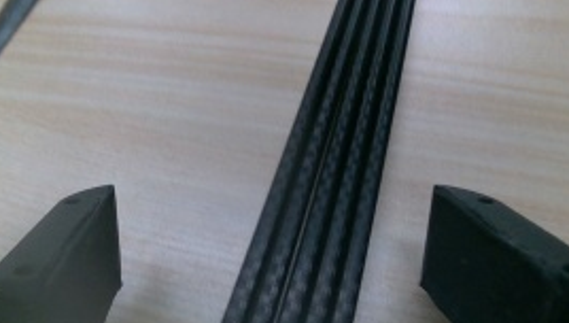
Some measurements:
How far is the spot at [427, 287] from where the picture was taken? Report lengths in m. Looks like 0.107 m.
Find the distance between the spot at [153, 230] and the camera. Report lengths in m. Its depth is about 0.116 m.
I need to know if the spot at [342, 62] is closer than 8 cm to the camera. no
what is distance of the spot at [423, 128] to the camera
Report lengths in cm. Looks like 13.3 cm.
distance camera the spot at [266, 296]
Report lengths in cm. 10.6 cm or so.
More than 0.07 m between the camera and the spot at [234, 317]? yes
